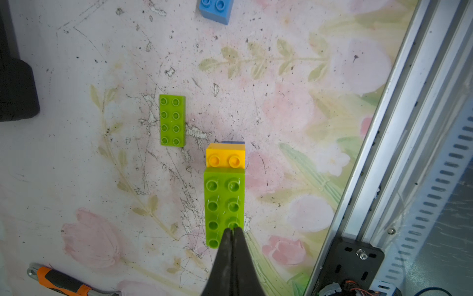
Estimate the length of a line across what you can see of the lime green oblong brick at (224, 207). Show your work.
Actual span ≈ 2.9 cm
Endpoints: (205, 207), (244, 207)
Apparent span = 244 − 205 = 39 px
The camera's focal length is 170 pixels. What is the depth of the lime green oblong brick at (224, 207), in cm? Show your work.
Depth = focal length × actual span / apparent span = 170 × 2.9 / 39 = 12.6 cm
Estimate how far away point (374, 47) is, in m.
0.194
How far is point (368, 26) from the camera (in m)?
0.190
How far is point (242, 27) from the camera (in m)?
0.199
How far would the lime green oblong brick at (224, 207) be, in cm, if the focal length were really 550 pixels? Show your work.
Depth = focal length × actual span / apparent span = 550 × 2.9 / 39 = 40.9 cm
